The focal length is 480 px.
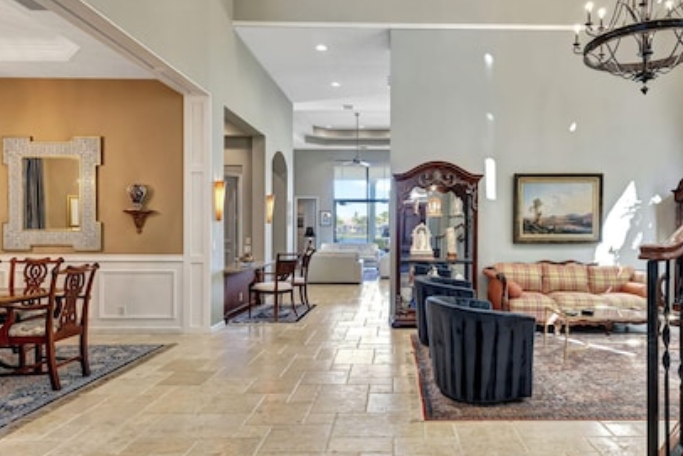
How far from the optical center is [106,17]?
3983 millimetres

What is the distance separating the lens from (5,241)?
638cm

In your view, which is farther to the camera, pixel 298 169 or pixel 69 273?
pixel 298 169

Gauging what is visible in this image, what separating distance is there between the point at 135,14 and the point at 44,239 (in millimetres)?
3311

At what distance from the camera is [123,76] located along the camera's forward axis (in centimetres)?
630

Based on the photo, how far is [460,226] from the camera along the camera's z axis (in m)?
6.44

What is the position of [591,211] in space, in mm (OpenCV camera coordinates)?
(3529, -238, 6337)

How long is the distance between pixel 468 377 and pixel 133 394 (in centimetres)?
258

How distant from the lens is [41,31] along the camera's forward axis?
18.4 feet

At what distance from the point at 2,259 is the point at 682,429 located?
22.7 ft

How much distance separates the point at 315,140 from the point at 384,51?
21.1ft

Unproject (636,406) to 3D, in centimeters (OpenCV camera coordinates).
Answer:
(215, 130, 318)

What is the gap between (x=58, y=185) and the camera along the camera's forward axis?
641cm

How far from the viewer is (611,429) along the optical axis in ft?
9.34

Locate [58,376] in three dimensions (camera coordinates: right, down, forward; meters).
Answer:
(-2.29, 1.23, 4.26)

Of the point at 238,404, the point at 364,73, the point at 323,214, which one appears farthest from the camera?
the point at 323,214

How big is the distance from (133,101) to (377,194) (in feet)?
30.4

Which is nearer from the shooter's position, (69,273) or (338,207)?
(69,273)

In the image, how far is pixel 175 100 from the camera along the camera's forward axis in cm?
632

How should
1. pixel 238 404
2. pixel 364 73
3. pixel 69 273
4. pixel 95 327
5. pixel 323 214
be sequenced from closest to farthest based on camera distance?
pixel 238 404, pixel 69 273, pixel 95 327, pixel 364 73, pixel 323 214

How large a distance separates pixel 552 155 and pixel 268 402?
200 inches

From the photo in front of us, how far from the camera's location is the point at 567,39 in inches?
252
